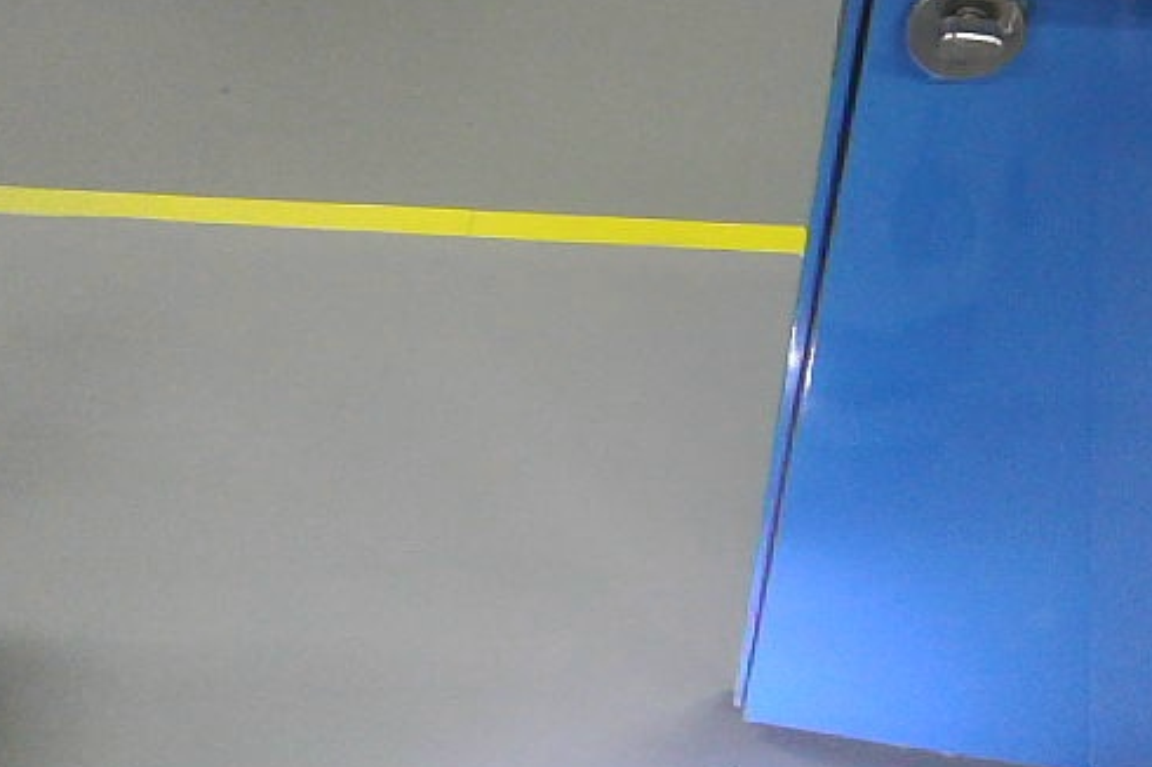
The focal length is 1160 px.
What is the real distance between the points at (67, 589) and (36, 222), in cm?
65.3
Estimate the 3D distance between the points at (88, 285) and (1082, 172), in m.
1.55
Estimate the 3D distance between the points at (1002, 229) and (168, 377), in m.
1.30
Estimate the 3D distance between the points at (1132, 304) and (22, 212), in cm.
168.6
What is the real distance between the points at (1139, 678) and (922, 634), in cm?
19.2
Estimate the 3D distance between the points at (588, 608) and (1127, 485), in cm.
72.9
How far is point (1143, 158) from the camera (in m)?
0.59
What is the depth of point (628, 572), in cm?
139.5
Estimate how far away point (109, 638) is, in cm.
135.6
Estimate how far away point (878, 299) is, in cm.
69.8
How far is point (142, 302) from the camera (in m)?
1.70
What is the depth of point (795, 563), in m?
0.96
